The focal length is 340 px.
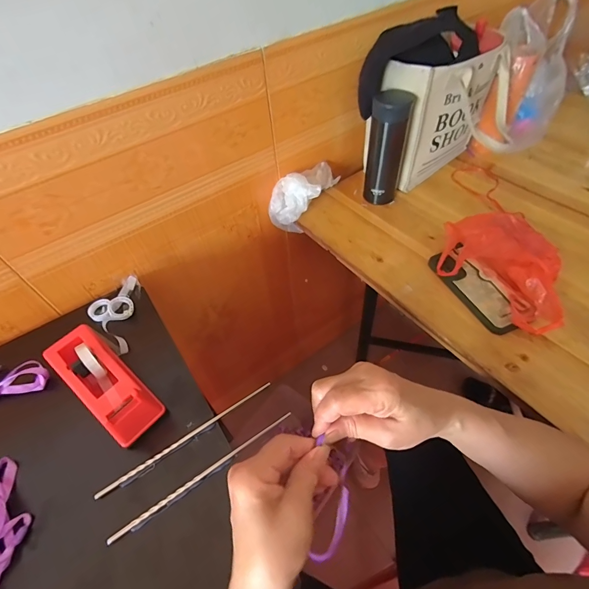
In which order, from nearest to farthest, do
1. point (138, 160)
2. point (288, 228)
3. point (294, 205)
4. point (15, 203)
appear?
point (15, 203), point (138, 160), point (294, 205), point (288, 228)

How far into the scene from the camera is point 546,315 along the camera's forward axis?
1.586 ft

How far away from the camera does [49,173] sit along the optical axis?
0.441m

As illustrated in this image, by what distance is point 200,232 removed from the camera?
641 millimetres

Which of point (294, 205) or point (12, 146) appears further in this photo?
point (294, 205)

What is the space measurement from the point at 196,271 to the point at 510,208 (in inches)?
24.52

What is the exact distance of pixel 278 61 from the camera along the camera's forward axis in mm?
536

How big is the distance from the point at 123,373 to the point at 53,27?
0.398 m

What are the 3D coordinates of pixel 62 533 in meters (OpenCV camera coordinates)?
(-0.244, 0.251, 0.358)

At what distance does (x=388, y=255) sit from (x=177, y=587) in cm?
53.0

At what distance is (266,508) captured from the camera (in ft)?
0.806

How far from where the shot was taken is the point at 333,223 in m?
0.665

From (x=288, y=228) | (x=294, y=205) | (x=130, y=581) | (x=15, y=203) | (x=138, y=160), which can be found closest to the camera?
(x=130, y=581)

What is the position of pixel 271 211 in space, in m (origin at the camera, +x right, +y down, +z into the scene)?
(-0.046, -0.168, 0.691)

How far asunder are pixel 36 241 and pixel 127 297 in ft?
0.464

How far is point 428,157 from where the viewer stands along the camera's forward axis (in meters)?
0.678

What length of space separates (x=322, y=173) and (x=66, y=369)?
0.556 m

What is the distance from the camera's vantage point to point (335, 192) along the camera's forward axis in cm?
73.1

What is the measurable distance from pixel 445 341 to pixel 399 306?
0.086 metres

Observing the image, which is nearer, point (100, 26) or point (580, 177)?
point (100, 26)

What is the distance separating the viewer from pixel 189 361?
2.760 feet

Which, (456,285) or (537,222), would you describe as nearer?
(456,285)

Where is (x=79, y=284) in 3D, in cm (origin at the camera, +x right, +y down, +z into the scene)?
(-35.3, -1.7, 56.0)
